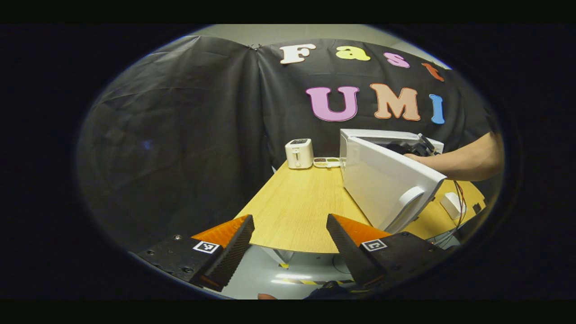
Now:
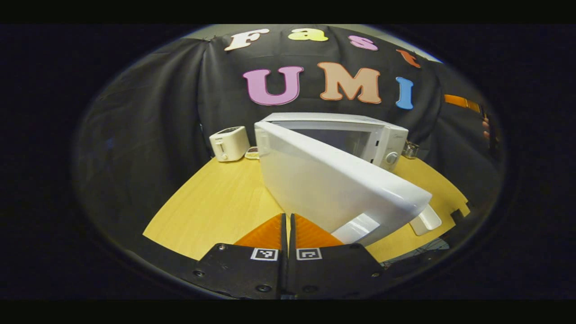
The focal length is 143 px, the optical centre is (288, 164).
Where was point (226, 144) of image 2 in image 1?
[301, 153]
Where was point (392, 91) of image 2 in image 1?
[427, 107]
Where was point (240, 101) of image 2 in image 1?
[304, 115]
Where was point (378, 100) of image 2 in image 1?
[418, 117]
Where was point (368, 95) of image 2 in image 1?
[410, 113]
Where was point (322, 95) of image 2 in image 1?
[376, 114]
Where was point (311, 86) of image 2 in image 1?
[365, 105]
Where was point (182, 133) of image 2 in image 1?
[250, 141]
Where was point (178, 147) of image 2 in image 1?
[246, 154]
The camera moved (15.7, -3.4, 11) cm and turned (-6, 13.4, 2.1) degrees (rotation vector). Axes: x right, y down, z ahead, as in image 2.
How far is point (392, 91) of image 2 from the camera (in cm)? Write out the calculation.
Same point in image 1: (427, 107)
Lens distortion: too large to triangulate
Estimated depth: about 54.8 cm
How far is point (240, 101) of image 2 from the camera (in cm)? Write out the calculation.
Same point in image 1: (304, 115)
Lens distortion: too large to triangulate
Estimated depth: about 66.0 cm
